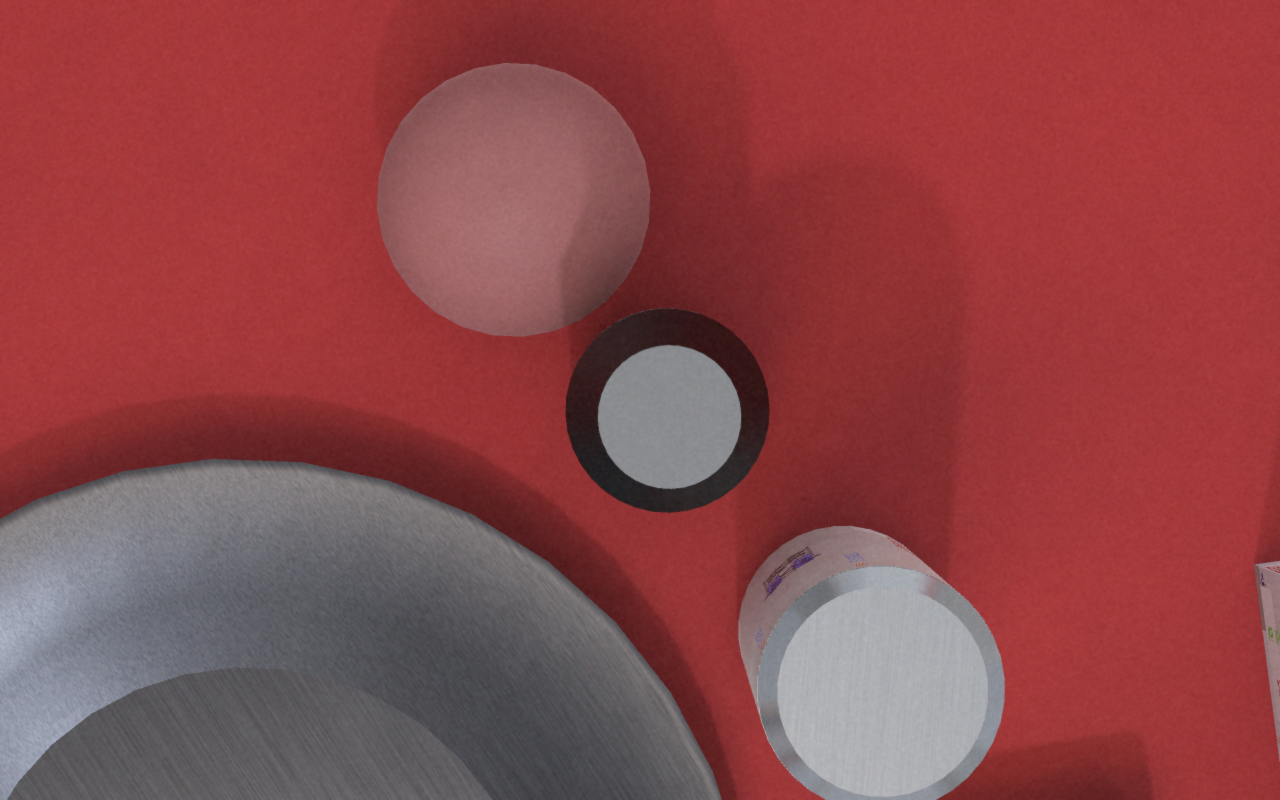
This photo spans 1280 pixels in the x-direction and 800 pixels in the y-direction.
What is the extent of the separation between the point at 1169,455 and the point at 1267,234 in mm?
62

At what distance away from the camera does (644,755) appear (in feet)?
2.549

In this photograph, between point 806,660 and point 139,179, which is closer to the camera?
point 806,660

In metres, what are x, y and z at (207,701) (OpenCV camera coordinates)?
(-0.110, 0.077, 0.791)

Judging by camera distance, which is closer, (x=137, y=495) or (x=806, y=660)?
(x=806, y=660)

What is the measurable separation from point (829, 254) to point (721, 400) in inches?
5.93

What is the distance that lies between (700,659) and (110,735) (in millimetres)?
152

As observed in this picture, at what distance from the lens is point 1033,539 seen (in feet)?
2.607

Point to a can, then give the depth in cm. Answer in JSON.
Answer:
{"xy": [868, 668], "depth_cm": 66.1}

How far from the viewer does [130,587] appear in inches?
30.78

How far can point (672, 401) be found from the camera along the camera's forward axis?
25.58 inches

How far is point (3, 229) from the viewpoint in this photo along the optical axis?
79.2 centimetres

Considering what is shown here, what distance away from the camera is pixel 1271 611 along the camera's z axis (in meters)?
0.779

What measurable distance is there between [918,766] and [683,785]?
125mm

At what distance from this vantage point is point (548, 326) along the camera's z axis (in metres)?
0.750

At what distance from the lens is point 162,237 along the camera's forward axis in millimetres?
792

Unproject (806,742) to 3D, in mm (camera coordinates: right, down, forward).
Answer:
(35, 73, 661)
